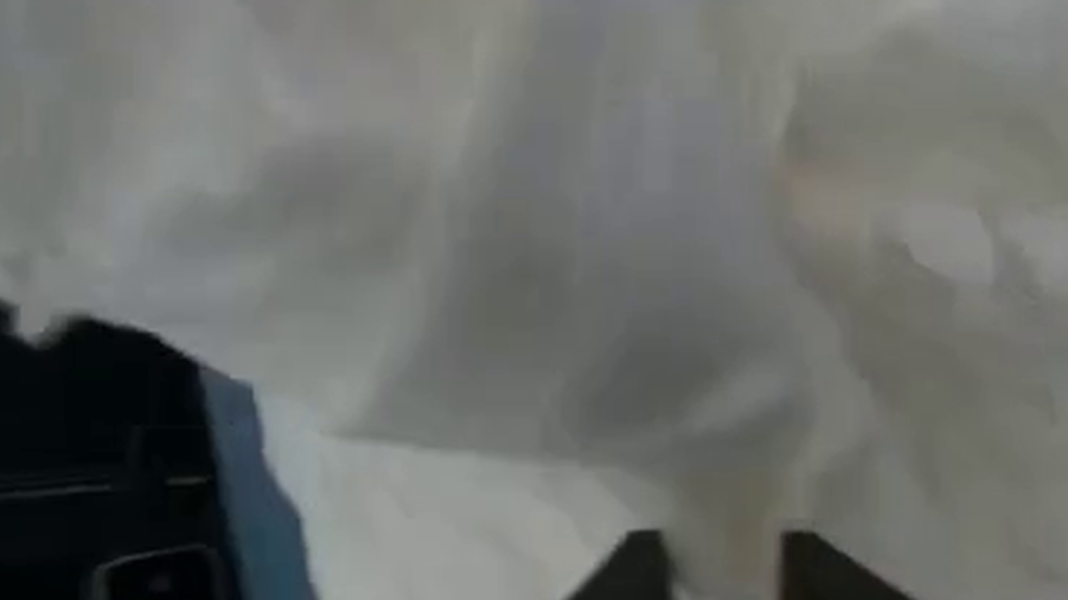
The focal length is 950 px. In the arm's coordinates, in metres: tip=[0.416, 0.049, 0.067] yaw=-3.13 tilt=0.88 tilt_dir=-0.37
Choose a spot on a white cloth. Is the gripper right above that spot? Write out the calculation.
White cloth: at (938, 211)
Where the gripper would land: (984, 495)
Error right in the image ~ -0.006 m
Error up in the image ~ 0.045 m
Image right, in the arm's axes = (cos(yaw), sin(yaw)) = (cos(-3.13), sin(-3.13)) = (-1.000, -0.012)
Image up, in the arm's axes = (-sin(yaw), cos(yaw)) = (0.012, -1.000)
Move = error right * image right + error up * image up = -0.006 * (-1.000, -0.012) + 0.045 * (0.012, -1.000) = (0.007, -0.045) m
New position = tip + move = (0.416, 0.049) + (0.007, -0.045) = (0.423, 0.004) m
Length of the move = sqrt(0.007**2 + (-0.045)**2) = 0.046 m
Lined up (within 0.02 m)? 0.046 >= 0.02, so no
